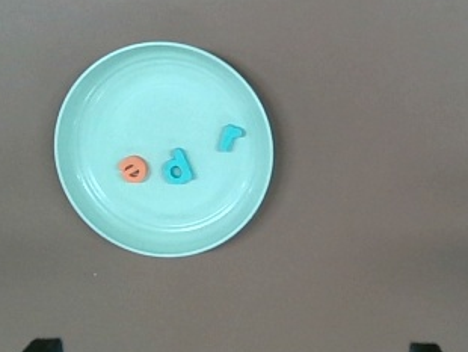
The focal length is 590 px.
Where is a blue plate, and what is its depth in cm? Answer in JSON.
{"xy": [153, 98], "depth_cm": 53.8}
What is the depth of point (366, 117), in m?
0.541
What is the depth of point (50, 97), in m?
0.548
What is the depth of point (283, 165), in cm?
55.2
